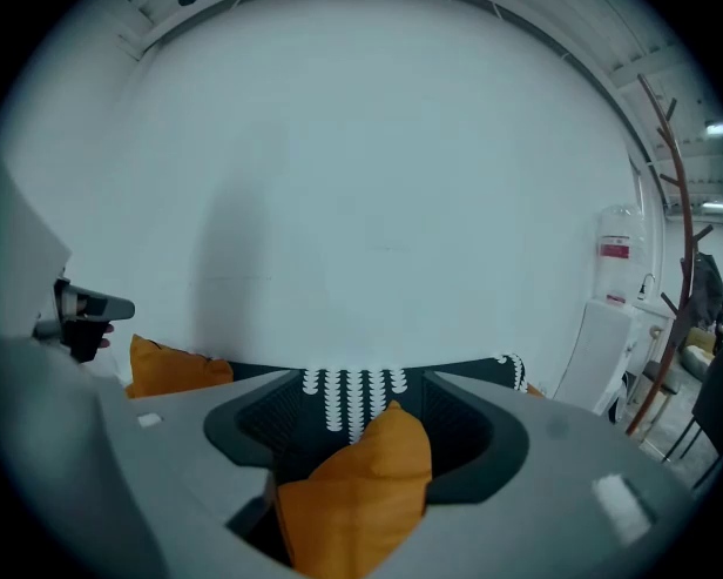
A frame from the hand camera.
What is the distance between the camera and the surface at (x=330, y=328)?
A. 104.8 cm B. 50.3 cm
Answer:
B
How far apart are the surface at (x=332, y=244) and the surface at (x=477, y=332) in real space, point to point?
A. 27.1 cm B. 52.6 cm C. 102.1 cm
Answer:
B
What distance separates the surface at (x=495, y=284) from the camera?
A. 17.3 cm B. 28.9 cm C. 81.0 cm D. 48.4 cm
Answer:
D
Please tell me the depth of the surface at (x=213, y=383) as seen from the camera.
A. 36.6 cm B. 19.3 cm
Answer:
A
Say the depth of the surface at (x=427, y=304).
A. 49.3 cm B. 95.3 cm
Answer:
A
